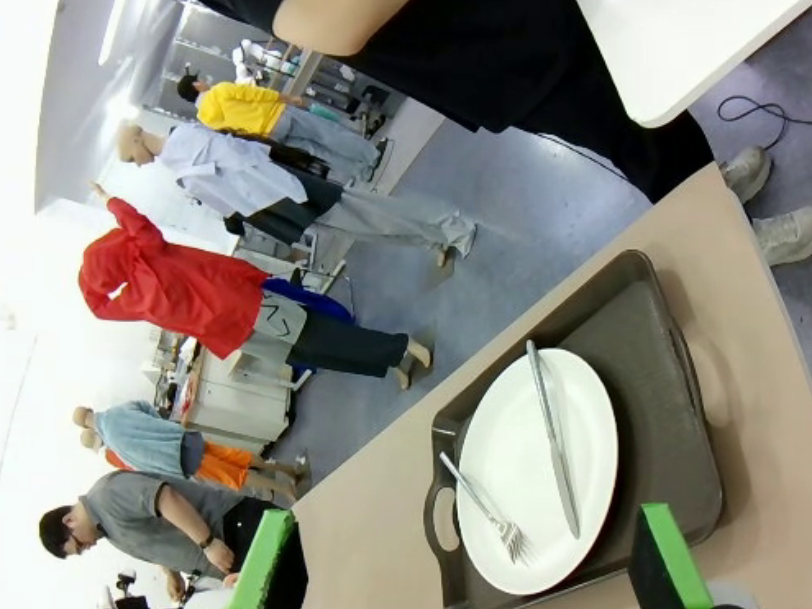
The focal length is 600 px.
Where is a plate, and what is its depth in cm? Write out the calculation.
Pixel: (504, 458)
Edges: (526, 593), (549, 349)
Size in pixels = sqrt((549 - 526)^2 + (593 - 349)^2) = 245 px
True size ≈ 25.3 cm
Depth = focal length * true size / size in pixels = 600 * 25.3 / 245 = 62.0 cm
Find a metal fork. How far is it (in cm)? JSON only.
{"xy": [512, 537], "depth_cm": 61.6}
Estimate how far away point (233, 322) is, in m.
2.459
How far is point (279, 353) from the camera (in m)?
2.660
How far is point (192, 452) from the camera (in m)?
3.476
